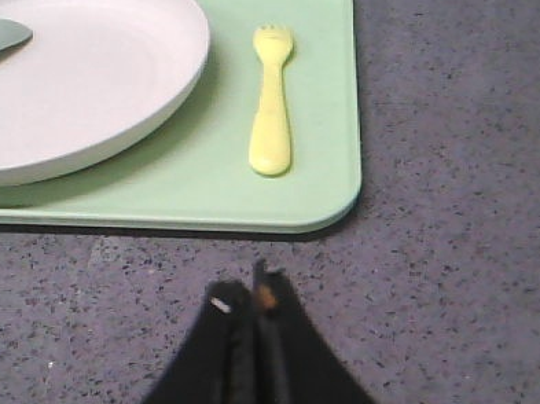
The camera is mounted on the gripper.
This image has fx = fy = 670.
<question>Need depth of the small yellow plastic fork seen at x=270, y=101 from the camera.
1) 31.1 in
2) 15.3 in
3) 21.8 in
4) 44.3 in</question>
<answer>2</answer>
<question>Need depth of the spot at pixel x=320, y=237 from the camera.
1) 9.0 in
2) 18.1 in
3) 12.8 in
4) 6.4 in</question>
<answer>3</answer>
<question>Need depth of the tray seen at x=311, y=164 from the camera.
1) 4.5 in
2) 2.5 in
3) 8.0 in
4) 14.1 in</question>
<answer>4</answer>
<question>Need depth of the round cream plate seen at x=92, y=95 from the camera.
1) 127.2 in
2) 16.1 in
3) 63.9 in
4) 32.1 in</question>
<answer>2</answer>
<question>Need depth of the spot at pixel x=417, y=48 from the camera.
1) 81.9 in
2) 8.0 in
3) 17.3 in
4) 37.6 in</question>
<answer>3</answer>
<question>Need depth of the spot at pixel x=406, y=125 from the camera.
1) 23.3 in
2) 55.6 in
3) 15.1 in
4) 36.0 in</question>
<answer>3</answer>
